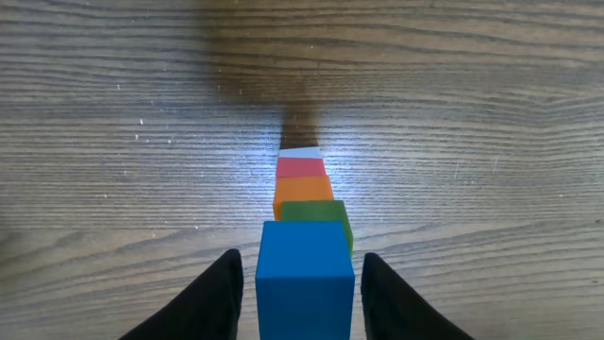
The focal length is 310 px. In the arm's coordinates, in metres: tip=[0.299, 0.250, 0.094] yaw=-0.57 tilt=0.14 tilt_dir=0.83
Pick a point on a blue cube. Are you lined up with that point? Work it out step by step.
Blue cube: at (305, 274)
Where the gripper would land: (301, 268)
Gap right in the picture ≈ 0.001 m
Gap up in the picture ≈ 0.011 m
Picture right, in the arm's axes = (cos(yaw), sin(yaw)) = (cos(-0.57), sin(-0.57)) = (0.842, -0.540)
Picture up, in the arm's axes = (-sin(yaw), cos(yaw)) = (0.540, 0.842)
Move = gap right × picture right + gap up × picture up = 0.001 × (0.842, -0.540) + 0.011 × (0.540, 0.842) = (0.007, 0.009) m
New position = tip + move = (0.299, 0.250) + (0.007, 0.009) = (0.306, 0.259) m
Distance to move = √(0.007² + 0.009²) = 0.011 m
Lined up (within 0.02 m)? 0.011 < 0.02, so yes
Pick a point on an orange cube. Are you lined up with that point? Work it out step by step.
Orange cube: at (311, 187)
Where the gripper would land: (301, 268)
Gap right in the picture ≈ 0.005 m
Gap up in the picture ≈ 0.007 m
Picture right, in the arm's axes = (cos(yaw), sin(yaw)) = (cos(-0.57), sin(-0.57)) = (0.842, -0.540)
Picture up, in the arm's axes = (-sin(yaw), cos(yaw)) = (0.540, 0.842)
Move = gap right × picture right + gap up × picture up = 0.005 × (0.842, -0.540) + 0.007 × (0.540, 0.842) = (0.008, 0.003) m
New position = tip + move = (0.299, 0.250) + (0.008, 0.003) = (0.307, 0.253) m
Distance to move = √(0.008² + 0.003²) = 0.009 m
Lined up (within 0.02 m)? 0.009 < 0.02, so yes
